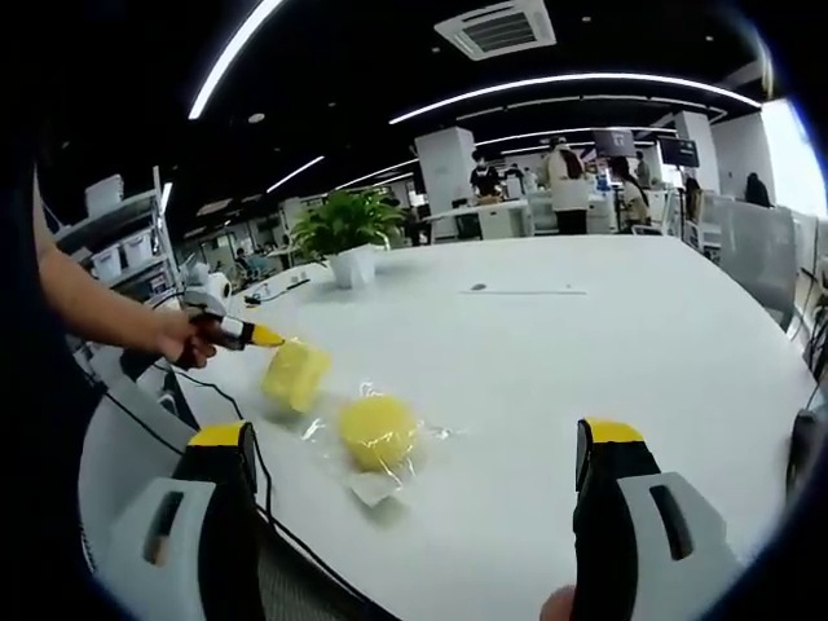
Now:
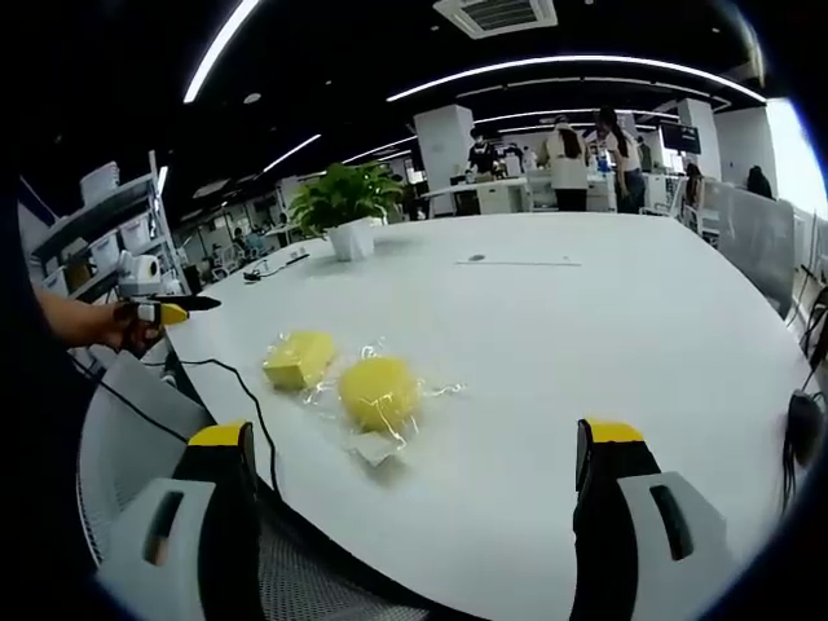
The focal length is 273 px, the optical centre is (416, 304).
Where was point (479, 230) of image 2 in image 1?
[481, 258]
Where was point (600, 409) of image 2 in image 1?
hidden
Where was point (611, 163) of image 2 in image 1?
[611, 182]
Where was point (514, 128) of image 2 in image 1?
[515, 149]
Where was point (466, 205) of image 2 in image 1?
[468, 228]
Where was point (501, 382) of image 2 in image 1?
[501, 421]
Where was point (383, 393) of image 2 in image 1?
[381, 434]
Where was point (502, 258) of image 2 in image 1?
[504, 286]
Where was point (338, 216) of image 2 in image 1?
[339, 243]
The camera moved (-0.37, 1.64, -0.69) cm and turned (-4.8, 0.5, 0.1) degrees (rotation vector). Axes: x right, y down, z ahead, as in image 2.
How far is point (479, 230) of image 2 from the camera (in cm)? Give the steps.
Same point in image 1: (481, 258)
Lens distortion: small
Corrected for the turn = (481, 258) rotated by (4.8, -0.5, -0.1) degrees = (480, 234)
Disparity in y = 234 - 230 = 4 px, too small to triangulate
Depth ≈ 88.1 cm
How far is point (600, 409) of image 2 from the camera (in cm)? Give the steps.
Same point in image 1: hidden, so can't triangulate
Depth ≈ 19.8 cm
